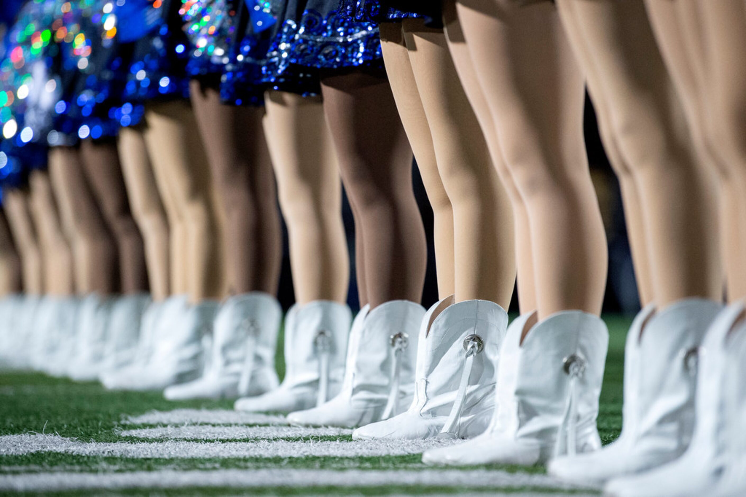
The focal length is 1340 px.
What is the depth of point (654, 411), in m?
1.757
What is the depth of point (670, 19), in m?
1.768
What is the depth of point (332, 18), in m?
2.476
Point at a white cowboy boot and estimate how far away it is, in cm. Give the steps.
Location: (541, 394)
Opposite edges: (488, 462), (600, 318)
Size in pixels = √((600 − 488)² + (462 − 318)²) = 182 px
Real size ≈ 26.0 cm
Depth = focal length × real size / size in pixels = 1340 × 26.0 / 182 = 191.4 cm
